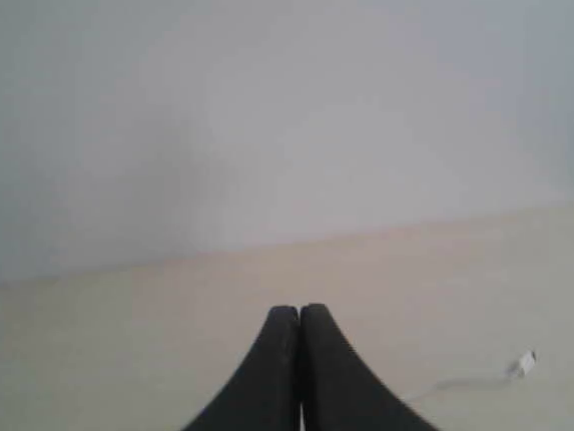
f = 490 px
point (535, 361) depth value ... 0.44 m
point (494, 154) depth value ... 0.69 m
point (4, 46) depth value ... 0.61 m
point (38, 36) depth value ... 0.60 m
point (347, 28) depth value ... 0.62 m
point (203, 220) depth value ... 0.72 m
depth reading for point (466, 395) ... 0.41 m
